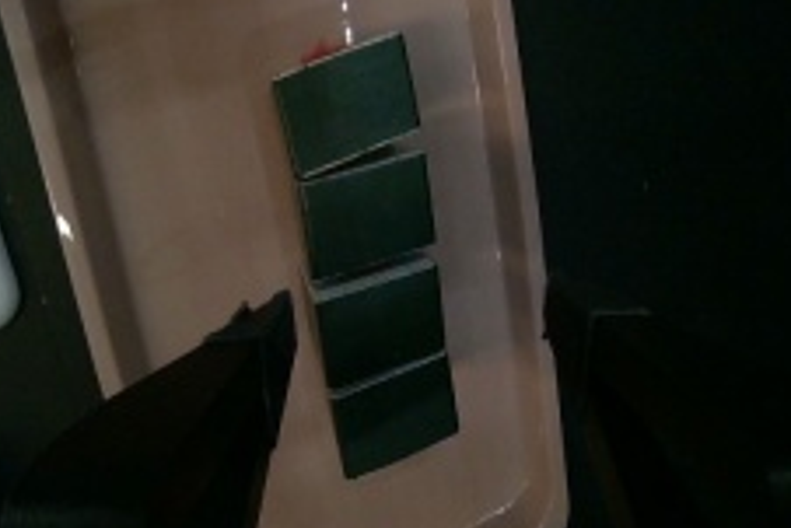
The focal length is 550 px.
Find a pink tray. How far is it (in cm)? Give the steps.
Location: (155, 12)
Opposite edges: (78, 290), (531, 169)
Span in the image = √((531 - 78)² + (290 - 169)²) = 469 px
Physical span ≈ 15.5 cm
Depth = focal length × physical span / span in the image = 550 × 15.5 / 469 = 18.2 cm
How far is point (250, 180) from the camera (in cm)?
18.3
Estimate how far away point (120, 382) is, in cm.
17.8
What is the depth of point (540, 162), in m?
0.205
